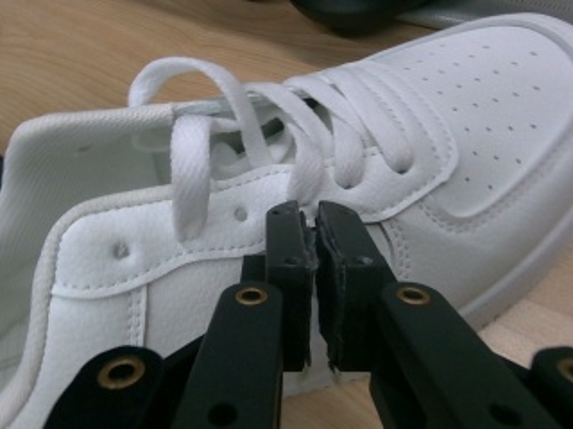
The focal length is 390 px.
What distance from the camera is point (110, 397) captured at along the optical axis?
0.161 ft

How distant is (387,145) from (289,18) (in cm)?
18.9

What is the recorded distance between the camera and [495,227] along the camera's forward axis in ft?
0.372

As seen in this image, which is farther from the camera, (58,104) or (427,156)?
(58,104)

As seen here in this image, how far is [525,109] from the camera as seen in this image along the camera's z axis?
0.424 feet

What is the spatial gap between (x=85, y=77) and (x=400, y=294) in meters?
0.315

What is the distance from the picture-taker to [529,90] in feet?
0.440

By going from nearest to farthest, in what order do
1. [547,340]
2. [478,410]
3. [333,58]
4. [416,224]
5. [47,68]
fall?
1. [478,410]
2. [416,224]
3. [547,340]
4. [333,58]
5. [47,68]

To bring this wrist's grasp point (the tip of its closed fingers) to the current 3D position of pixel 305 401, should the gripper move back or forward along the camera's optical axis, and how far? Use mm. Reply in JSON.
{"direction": "forward", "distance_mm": 40}

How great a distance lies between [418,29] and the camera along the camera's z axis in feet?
0.747

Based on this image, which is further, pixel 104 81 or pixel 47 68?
pixel 47 68

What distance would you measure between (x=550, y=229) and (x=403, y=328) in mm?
90

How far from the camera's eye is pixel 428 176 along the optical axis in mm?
113

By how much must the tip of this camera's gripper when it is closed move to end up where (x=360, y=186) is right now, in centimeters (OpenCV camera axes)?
(1.5, -1.4, 0.0)

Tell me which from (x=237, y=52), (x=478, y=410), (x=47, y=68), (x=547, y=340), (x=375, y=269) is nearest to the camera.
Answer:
(x=478, y=410)

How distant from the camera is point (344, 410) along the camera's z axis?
0.484 ft

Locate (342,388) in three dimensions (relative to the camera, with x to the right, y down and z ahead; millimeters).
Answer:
(22, 68, 151)

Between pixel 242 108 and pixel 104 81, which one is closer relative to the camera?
pixel 242 108

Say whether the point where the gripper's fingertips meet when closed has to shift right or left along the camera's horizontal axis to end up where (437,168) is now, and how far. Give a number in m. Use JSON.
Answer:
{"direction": "right", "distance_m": 0.038}

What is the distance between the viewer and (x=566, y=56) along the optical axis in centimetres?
14.3

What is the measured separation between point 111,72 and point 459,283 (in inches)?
11.30

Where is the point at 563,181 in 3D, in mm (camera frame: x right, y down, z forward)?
(85, -10, 120)

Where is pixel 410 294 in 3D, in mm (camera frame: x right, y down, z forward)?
(23, 15, 72)

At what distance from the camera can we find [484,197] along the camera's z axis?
0.113 m

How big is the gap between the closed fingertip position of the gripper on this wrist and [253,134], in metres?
0.034

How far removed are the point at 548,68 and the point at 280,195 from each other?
10.9cm

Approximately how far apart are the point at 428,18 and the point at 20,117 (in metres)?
0.302
